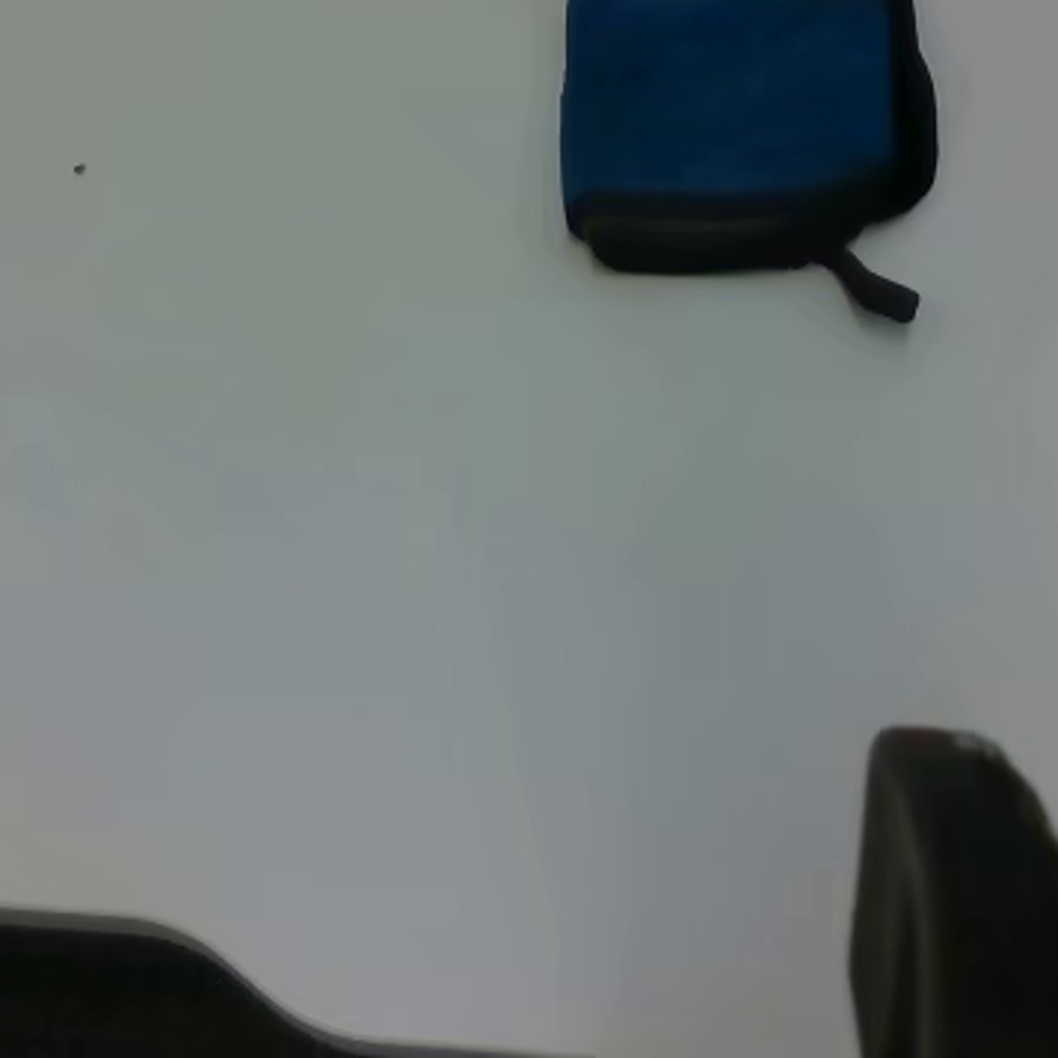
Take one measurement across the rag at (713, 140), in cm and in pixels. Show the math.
True size ~ 11.6 cm
Opposite edges: (561, 140), (935, 140)
Size in pixels = 935 - 561 = 374 px
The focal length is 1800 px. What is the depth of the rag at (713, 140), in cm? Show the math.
Depth = focal length * true size / size in pixels = 1800 * 11.6 / 374 = 55.8 cm
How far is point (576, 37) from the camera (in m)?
0.60
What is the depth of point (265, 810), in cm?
48.0
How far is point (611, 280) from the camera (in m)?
0.56
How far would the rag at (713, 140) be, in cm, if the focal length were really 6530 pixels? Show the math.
Depth = focal length * true size / size in pixels = 6530 * 11.6 / 374 = 202.5 cm
